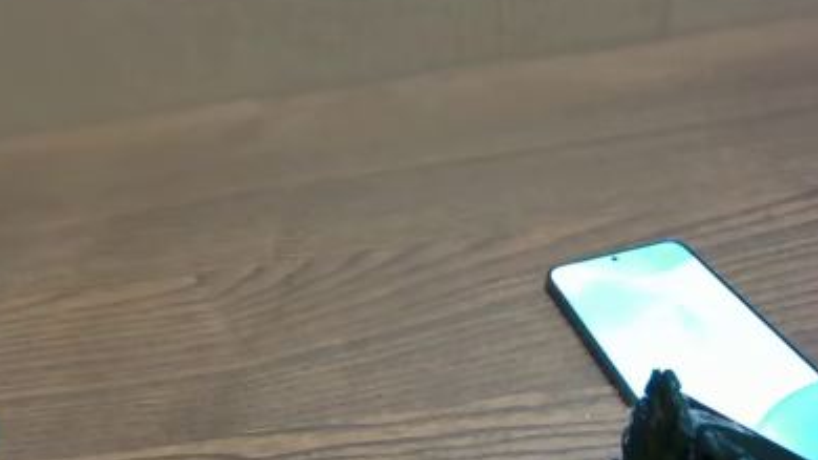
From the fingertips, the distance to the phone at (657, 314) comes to 27.5 centimetres.
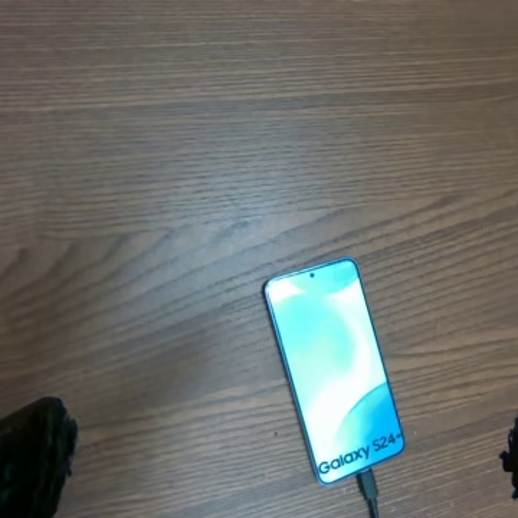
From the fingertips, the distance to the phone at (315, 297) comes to 25.7 centimetres.
